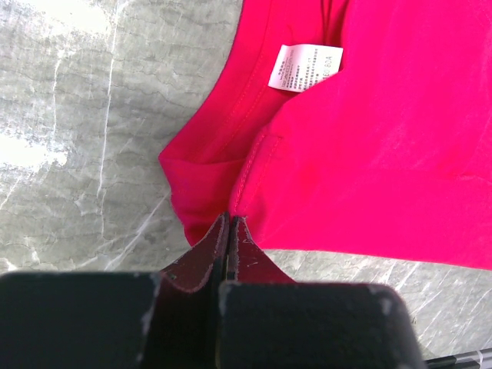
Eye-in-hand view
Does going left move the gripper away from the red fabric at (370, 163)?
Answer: Yes
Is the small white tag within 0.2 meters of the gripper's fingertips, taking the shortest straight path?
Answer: Yes
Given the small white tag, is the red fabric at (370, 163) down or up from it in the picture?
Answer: Down
